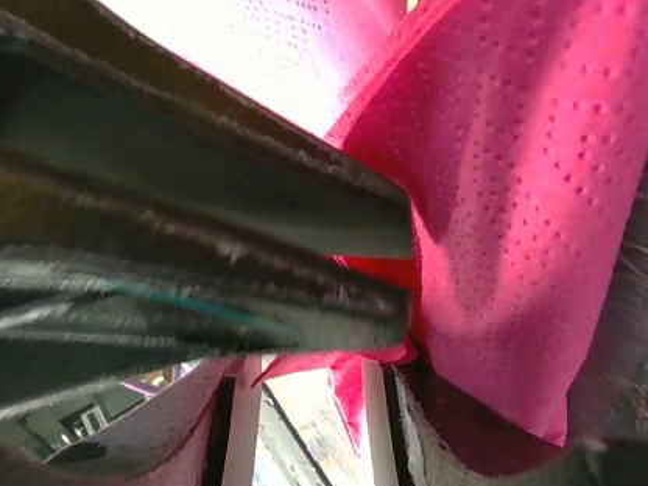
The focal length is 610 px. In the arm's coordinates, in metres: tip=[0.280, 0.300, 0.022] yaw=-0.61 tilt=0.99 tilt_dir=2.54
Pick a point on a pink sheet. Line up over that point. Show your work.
Pink sheet: pixel (508, 100)
Where the gripper would land: (360, 307)
Gap right in the picture ≈ 0.034 m
Gap up in the picture ≈ 0.089 m
Picture right, in the arm's axes = (cos(yaw), sin(yaw)) = (cos(-0.61), sin(-0.61)) = (0.820, -0.573)
Picture up, in the arm's axes = (-sin(yaw), cos(yaw)) = (0.573, 0.820)
Move = gap right × picture right + gap up × picture up = 0.034 × (0.820, -0.573) + 0.089 × (0.573, 0.820) = (0.079, 0.053) m
Target = tip + move = (0.280, 0.300) + (0.079, 0.053) = (0.359, 0.353) m
Distance to move = √(0.079² + 0.053²) = 0.095 m
Lined up already (within 0.02 m)? 0.095 ≥ 0.02, so no
